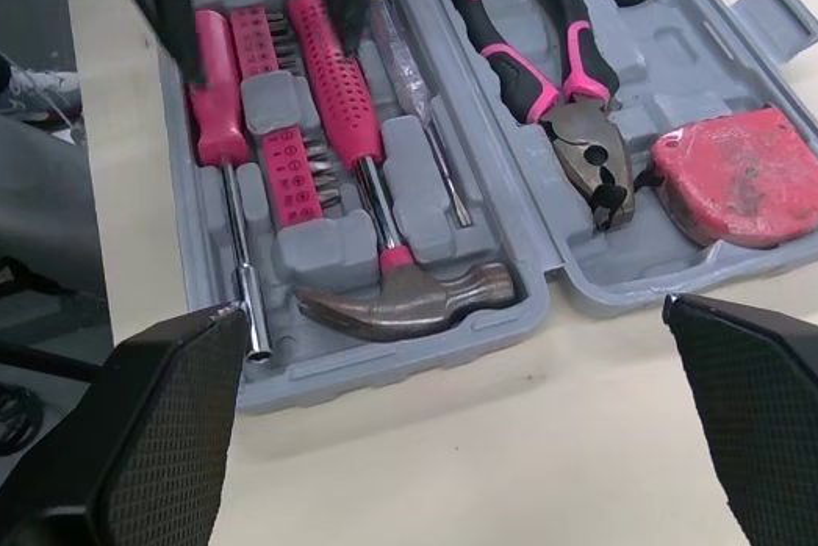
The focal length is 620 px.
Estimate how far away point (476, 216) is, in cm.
23.2
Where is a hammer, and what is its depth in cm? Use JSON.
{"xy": [415, 305], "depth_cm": 21.2}
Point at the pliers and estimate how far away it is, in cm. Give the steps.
Pixel: (571, 110)
Edges: (509, 109), (603, 59)
Size in the image = sqrt((603 - 509)^2 + (109 - 59)^2) = 106 px
True size: about 4.6 cm
Distance from the camera = focal length * true size / size in the image = 620 * 4.6 / 106 = 26.9 cm
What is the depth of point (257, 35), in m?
0.281
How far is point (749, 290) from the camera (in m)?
0.229
